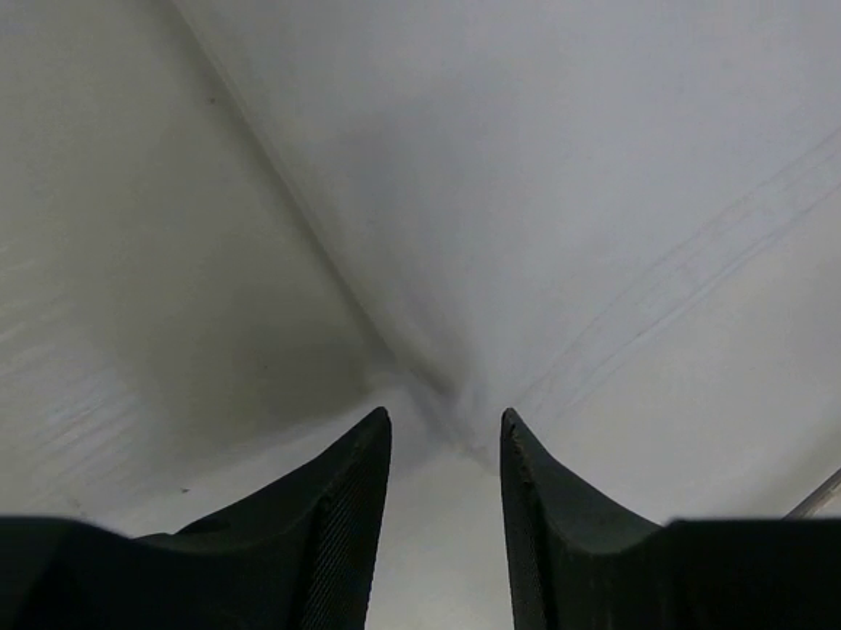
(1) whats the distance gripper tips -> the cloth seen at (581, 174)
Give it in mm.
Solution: roughly 76 mm
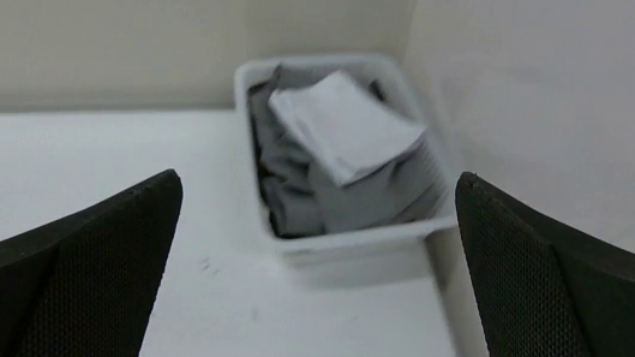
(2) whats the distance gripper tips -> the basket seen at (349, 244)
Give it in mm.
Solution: roughly 403 mm
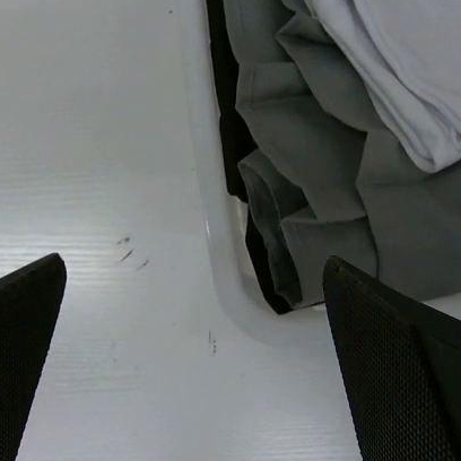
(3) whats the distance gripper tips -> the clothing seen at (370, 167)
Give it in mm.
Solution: roughly 109 mm
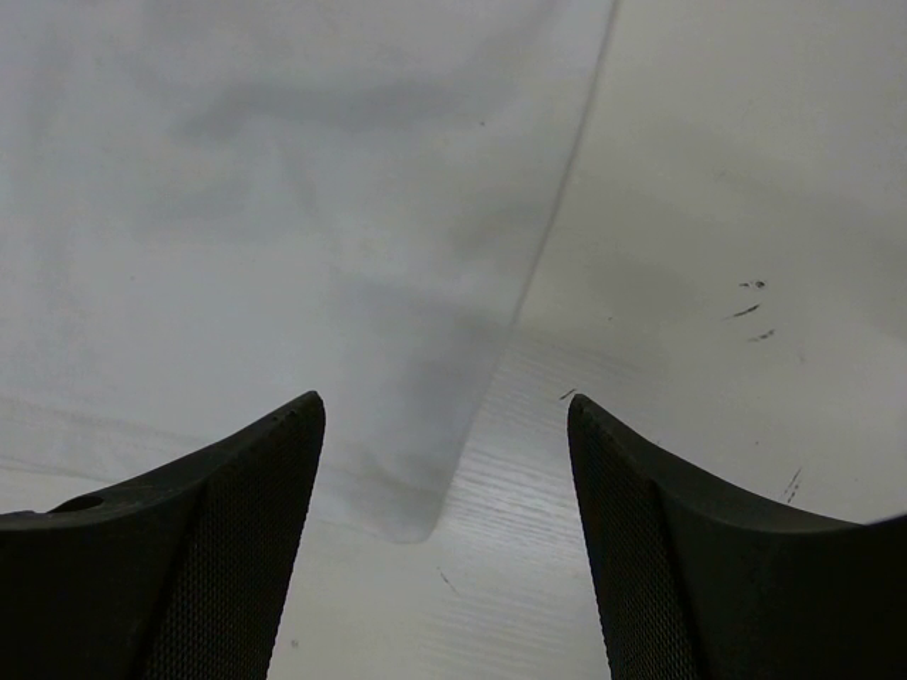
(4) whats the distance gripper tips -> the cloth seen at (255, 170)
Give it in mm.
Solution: roughly 110 mm
